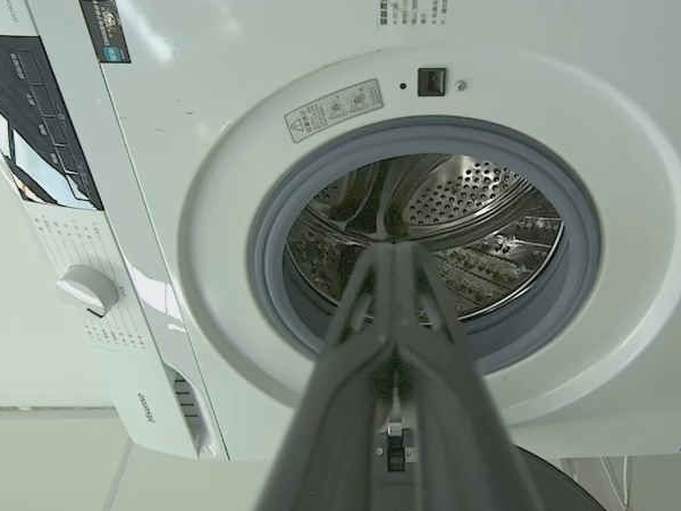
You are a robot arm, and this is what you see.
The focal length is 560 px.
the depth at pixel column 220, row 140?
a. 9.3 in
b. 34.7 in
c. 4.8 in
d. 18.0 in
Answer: d.
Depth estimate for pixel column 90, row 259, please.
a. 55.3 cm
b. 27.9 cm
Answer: a.
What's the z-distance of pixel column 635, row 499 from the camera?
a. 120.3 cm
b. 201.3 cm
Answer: a.
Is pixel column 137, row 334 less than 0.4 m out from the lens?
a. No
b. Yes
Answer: a.
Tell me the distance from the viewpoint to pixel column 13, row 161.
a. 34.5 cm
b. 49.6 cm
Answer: b.
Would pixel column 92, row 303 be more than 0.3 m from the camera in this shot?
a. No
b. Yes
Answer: b.
